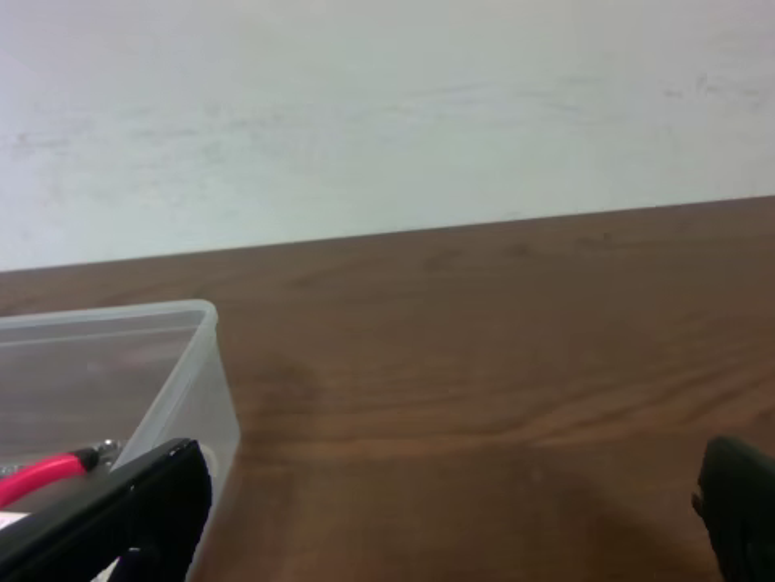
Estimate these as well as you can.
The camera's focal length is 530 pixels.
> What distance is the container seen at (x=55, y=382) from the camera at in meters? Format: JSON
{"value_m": 0.331}
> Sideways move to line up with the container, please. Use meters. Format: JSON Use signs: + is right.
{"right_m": -0.249}
